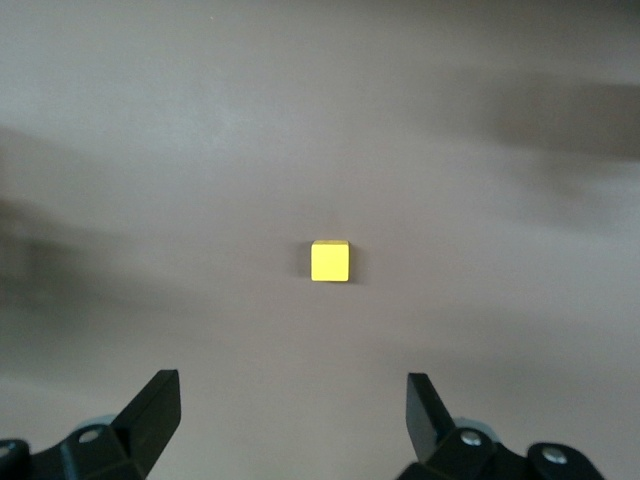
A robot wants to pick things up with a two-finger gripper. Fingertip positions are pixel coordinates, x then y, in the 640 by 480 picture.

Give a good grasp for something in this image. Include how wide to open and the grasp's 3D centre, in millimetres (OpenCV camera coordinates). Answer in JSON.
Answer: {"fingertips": [[307, 259], [355, 259]], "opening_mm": 68, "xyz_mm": [13, 25, 547]}

